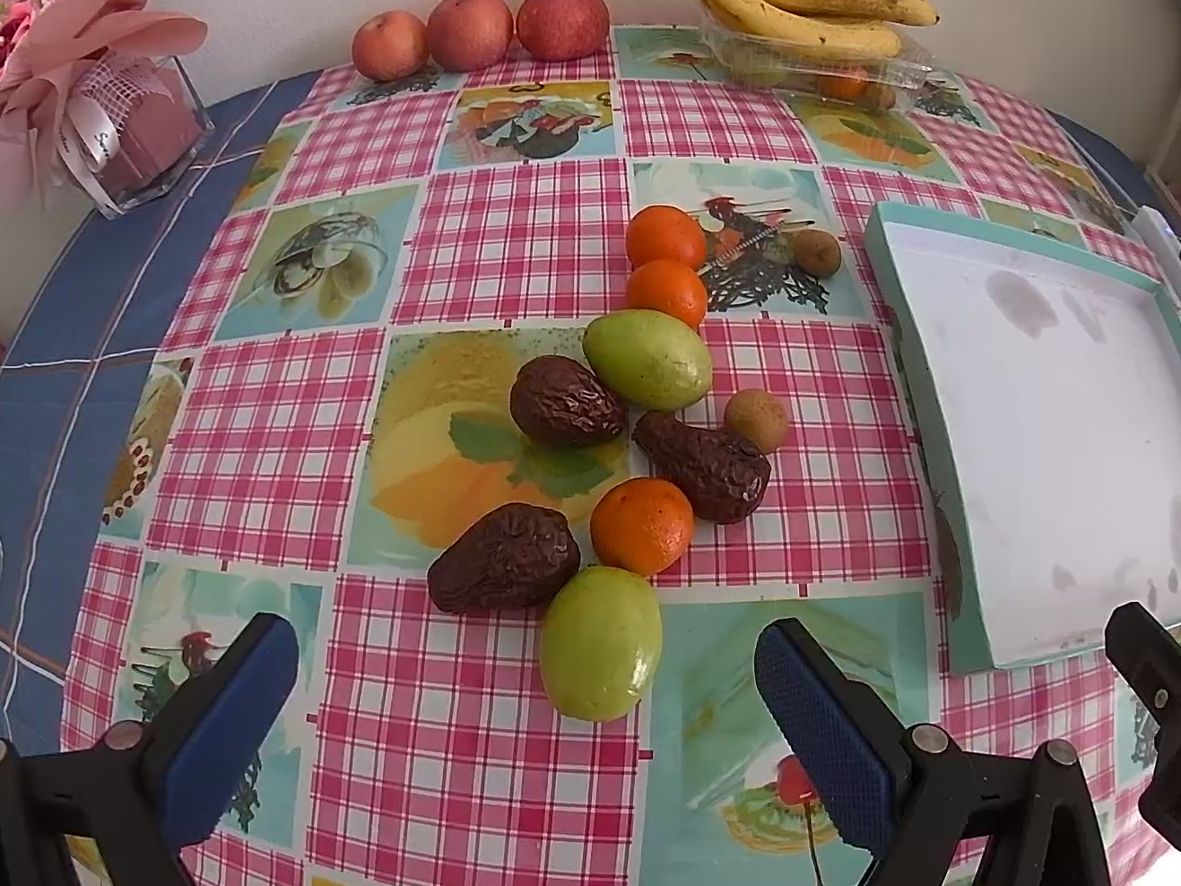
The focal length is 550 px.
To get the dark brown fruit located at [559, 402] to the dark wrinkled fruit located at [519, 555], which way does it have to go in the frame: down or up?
down
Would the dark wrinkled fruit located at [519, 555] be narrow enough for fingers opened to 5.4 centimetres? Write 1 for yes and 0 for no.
1
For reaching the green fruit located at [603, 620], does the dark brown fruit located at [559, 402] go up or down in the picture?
down
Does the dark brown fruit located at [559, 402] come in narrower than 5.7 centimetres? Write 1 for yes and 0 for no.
1
